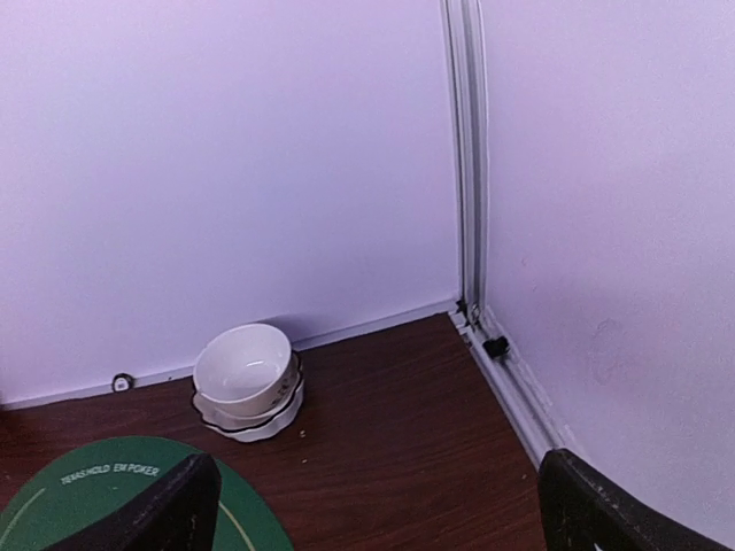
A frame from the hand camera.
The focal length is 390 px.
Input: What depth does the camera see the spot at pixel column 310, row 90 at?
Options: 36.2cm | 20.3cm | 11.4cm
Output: 36.2cm
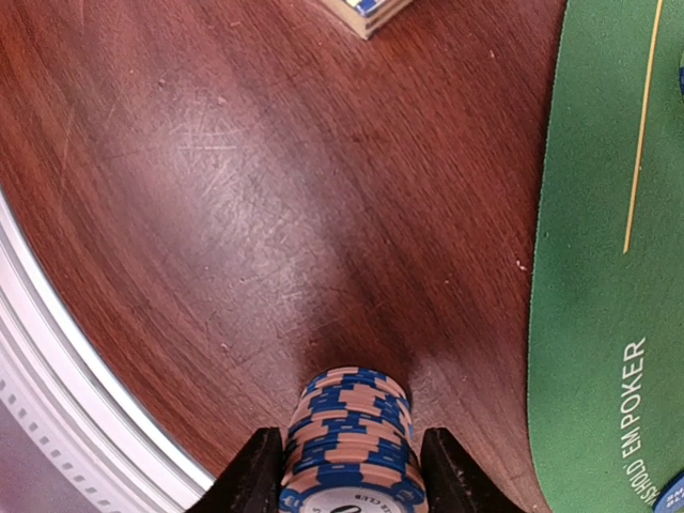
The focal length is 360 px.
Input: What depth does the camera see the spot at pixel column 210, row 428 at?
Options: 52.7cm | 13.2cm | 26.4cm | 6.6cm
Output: 13.2cm
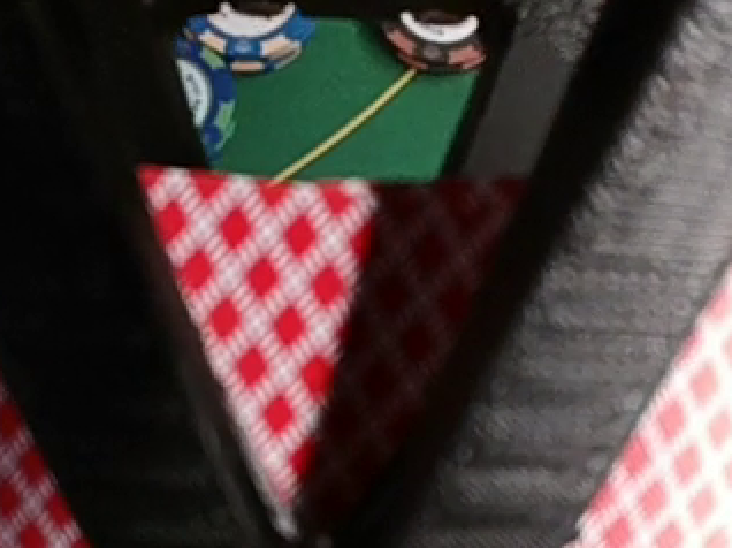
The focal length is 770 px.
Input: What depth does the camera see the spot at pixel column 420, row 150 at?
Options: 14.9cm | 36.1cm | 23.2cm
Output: 23.2cm
